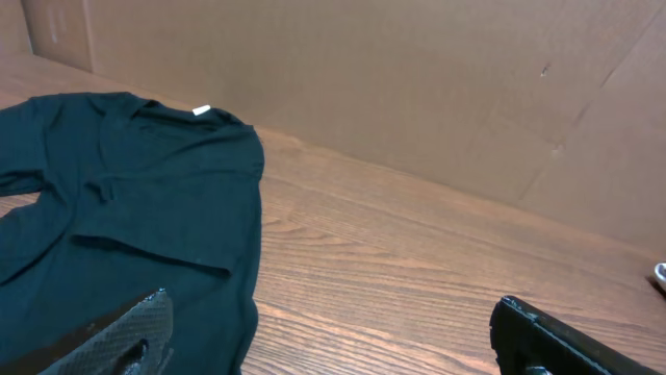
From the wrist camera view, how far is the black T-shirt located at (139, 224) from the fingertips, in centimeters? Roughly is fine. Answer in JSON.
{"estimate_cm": 27}

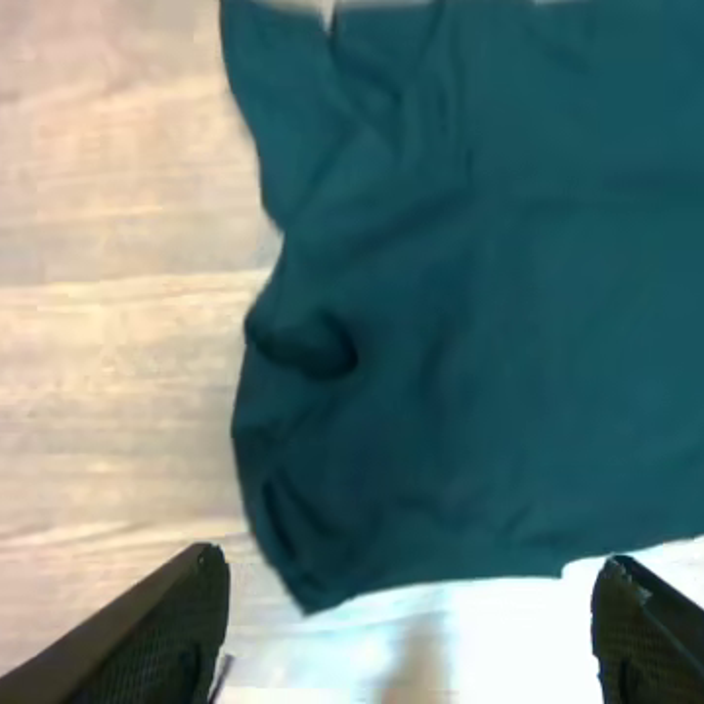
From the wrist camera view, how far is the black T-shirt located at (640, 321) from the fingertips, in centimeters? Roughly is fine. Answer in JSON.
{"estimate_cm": 33}

